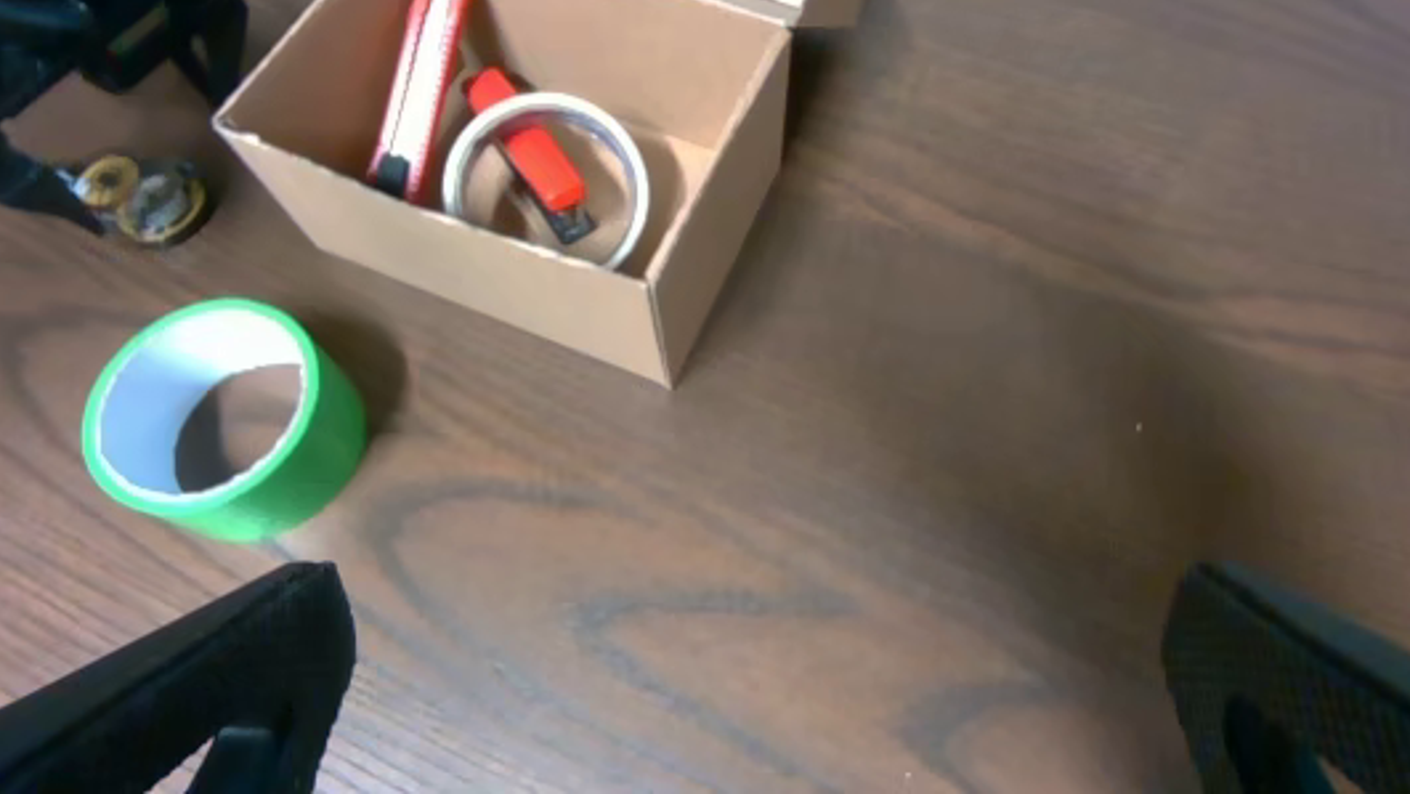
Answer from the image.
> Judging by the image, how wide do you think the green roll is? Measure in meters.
roughly 0.100 metres
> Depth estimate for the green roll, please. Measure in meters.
roughly 0.368 metres
